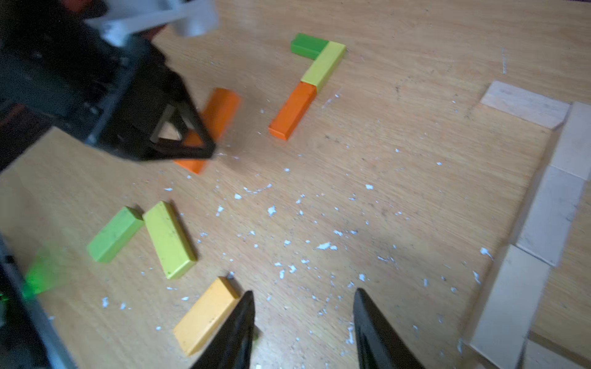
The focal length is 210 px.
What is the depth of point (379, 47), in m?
0.328
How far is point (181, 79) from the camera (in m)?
0.148
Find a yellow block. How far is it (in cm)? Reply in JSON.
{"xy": [214, 305], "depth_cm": 20.0}
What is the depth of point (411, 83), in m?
0.289
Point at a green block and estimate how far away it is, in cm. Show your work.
Location: (118, 232)
Edges: (105, 225), (125, 244)
Size in pixels = √((125 − 105)² + (244 − 225)²) = 28 px
Real size ≈ 3.3 cm
Depth = focal length × real size ÷ size in pixels = 210 × 3.3 ÷ 28 = 24.8 cm
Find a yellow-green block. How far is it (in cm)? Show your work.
Location: (167, 235)
Edges: (153, 207), (183, 273)
Size in pixels = √((183 − 153)² + (273 − 207)²) = 72 px
Real size ≈ 8.8 cm
Depth = focal length × real size ÷ size in pixels = 210 × 8.8 ÷ 72 = 25.7 cm
